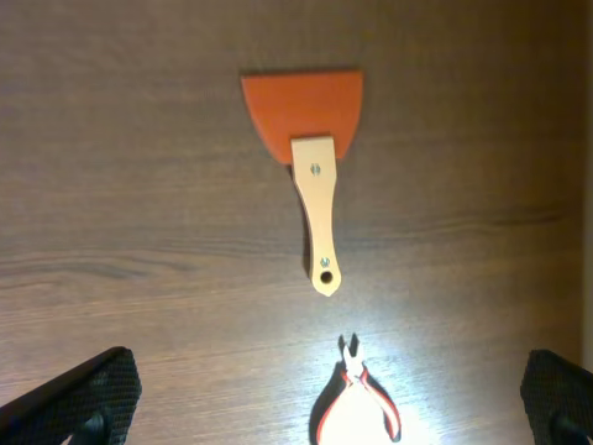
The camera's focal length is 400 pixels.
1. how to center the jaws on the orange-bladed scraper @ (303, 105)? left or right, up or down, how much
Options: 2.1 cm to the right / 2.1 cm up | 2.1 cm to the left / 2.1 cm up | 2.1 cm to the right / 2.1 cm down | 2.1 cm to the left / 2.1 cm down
2.1 cm to the left / 2.1 cm up
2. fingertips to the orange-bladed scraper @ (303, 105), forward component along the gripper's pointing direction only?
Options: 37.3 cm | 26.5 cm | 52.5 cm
26.5 cm
